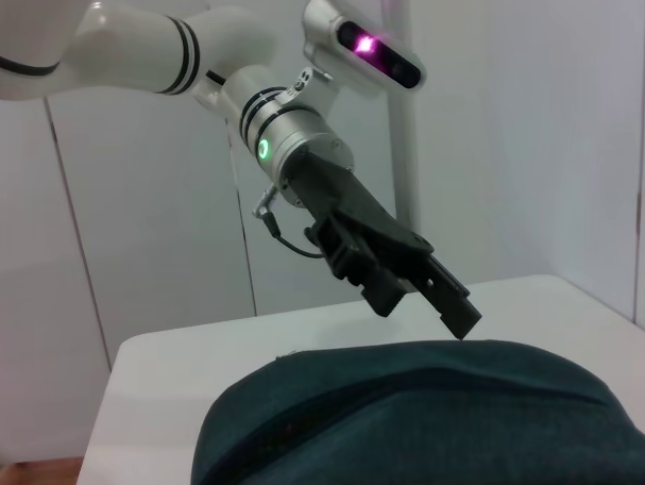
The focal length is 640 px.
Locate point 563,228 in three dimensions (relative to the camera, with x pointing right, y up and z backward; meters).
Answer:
(0.317, 0.019, -0.846)

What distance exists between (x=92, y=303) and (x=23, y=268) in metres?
0.165

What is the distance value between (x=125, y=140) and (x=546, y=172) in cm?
90.1

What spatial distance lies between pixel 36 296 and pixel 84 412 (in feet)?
1.031

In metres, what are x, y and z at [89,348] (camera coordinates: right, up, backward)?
(-0.545, -0.248, -1.529)

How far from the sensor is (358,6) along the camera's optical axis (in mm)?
1302

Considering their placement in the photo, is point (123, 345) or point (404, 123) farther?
point (404, 123)

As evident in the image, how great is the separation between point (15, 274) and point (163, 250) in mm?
327

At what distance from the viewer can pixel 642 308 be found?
0.714 meters

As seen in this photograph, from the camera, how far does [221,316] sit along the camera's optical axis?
152.7 cm

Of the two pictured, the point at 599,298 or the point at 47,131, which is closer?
the point at 599,298

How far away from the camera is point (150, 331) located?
1528mm

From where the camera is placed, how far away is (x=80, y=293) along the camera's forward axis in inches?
58.40

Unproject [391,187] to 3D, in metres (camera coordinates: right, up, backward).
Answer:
(0.154, 0.122, -1.430)

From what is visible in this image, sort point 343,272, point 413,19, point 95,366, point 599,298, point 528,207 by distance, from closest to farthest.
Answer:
point 343,272, point 599,298, point 528,207, point 413,19, point 95,366

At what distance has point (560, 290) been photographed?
84.3 centimetres

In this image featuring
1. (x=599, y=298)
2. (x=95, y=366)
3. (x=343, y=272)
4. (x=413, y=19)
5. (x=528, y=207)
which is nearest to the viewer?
(x=343, y=272)

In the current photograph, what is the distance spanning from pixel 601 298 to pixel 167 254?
0.977 m

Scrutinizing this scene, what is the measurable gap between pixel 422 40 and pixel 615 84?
0.591 metres

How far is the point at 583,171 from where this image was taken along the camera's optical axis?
0.777m

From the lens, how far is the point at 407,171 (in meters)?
1.416

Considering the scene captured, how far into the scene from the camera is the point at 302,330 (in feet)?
2.638
